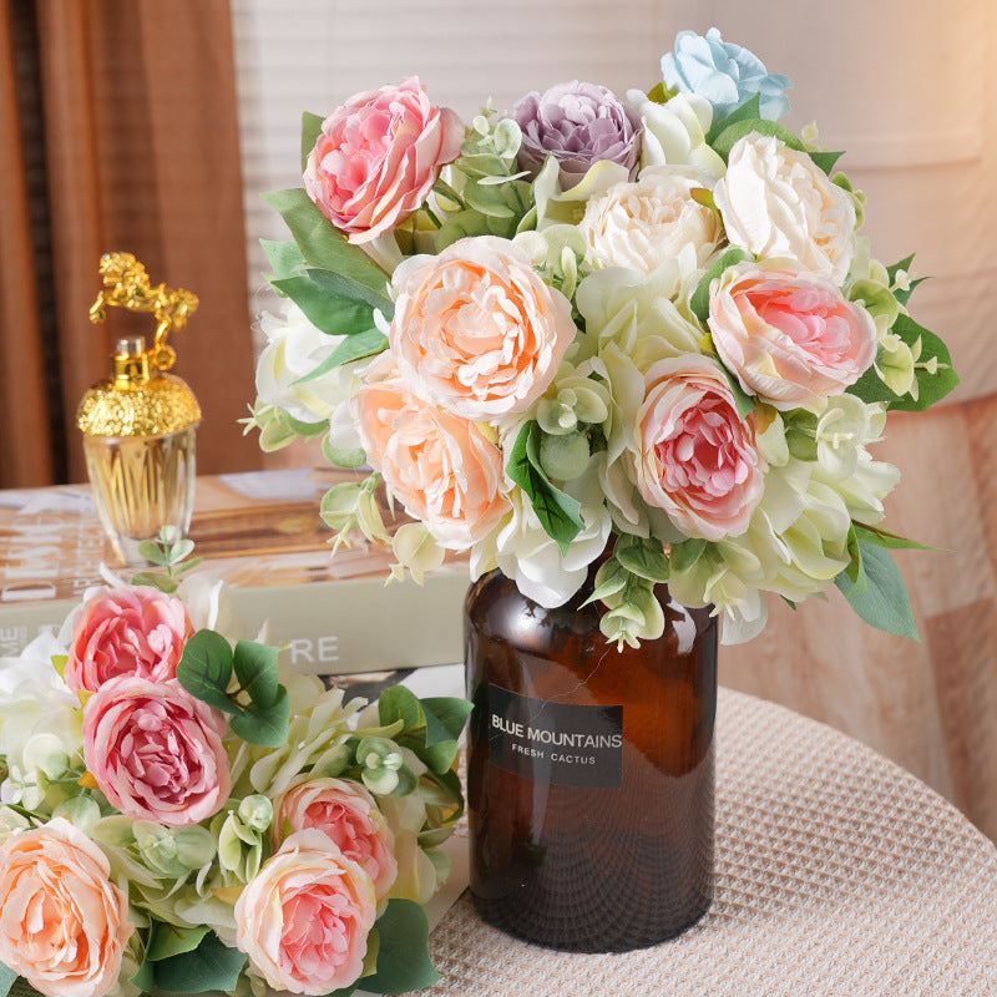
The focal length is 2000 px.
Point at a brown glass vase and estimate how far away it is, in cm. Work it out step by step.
Pixel: (588, 769)
Edges: (570, 601), (611, 949)
Size in the image = sqrt((611 - 570)**2 + (949 - 601)**2) = 350 px
Real size ~ 12.7 cm
Depth = focal length * real size / size in the image = 2000 * 12.7 / 350 = 72.6 cm
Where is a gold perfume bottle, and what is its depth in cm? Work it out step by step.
Pixel: (141, 415)
Edges: (128, 253), (141, 560)
Size in the image = sqrt((141 - 128)**2 + (560 - 253)**2) = 307 px
Real size ~ 15.5 cm
Depth = focal length * real size / size in the image = 2000 * 15.5 / 307 = 101.0 cm
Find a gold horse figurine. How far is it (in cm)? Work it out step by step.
Pixel: (143, 299)
Edges: (101, 261), (176, 354)
Size in the image = sqrt((176 - 101)**2 + (354 - 261)**2) = 119 px
Real size ~ 6.1 cm
Depth = focal length * real size / size in the image = 2000 * 6.1 / 119 = 102.5 cm
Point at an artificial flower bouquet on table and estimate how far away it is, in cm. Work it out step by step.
Pixel: (601, 343)
Edges: (272, 203), (895, 467)
Size in the image = sqrt((895 - 272)**2 + (467 - 203)**2) = 677 px
Real size ~ 22.2 cm
Depth = focal length * real size / size in the image = 2000 * 22.2 / 677 = 65.6 cm
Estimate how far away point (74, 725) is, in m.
0.699
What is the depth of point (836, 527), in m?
0.666
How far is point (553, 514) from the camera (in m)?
0.650
